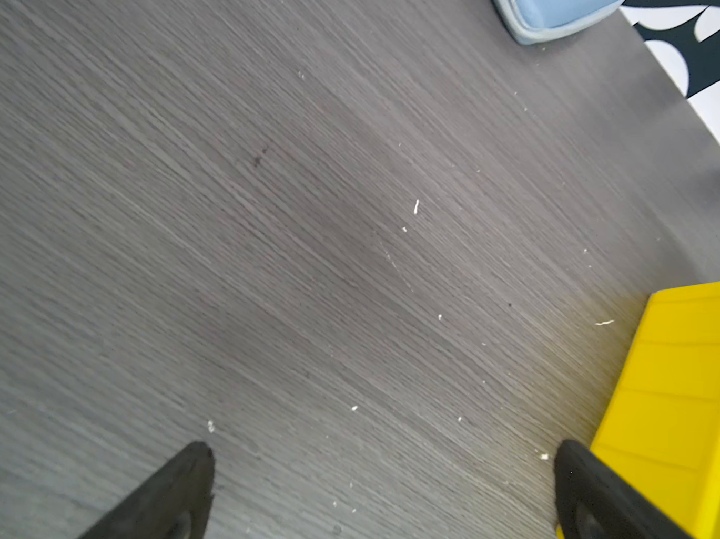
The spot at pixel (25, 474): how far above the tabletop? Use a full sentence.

Measured up from the tabletop, the spot at pixel (25, 474) is at 0.0 inches.

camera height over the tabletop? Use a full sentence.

The lens's height over the tabletop is 7.2 inches.

